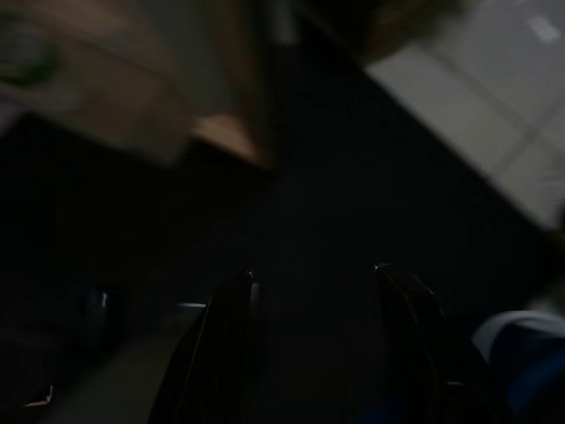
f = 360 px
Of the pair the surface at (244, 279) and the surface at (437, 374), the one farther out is the surface at (244, 279).
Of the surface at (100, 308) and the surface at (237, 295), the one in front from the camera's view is the surface at (237, 295).
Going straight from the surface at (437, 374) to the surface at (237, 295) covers 0.052 m.
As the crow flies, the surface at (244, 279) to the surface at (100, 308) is 0.564 m.
